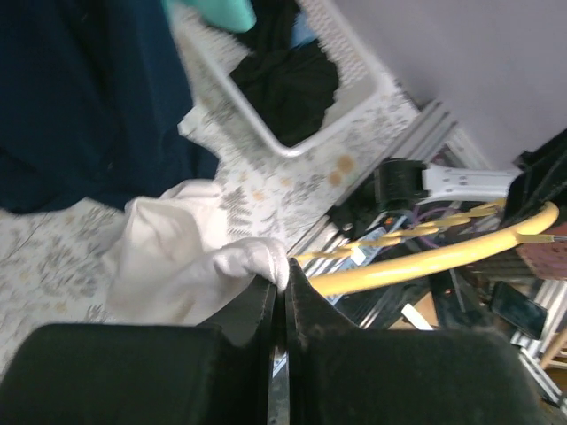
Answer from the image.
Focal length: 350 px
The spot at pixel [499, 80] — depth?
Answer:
The depth is 69.1 centimetres.
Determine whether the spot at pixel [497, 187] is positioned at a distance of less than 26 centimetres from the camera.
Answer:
no
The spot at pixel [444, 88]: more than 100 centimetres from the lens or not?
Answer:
no
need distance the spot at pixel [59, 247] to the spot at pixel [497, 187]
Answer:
They're about 70.4 centimetres apart.
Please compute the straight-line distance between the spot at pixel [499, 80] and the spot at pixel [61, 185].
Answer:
81.6 centimetres
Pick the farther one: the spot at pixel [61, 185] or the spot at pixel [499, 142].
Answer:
The farther one is the spot at pixel [499, 142].
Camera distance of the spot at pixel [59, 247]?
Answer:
Close to 51.0 centimetres.
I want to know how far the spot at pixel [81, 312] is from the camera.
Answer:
50.7 centimetres.
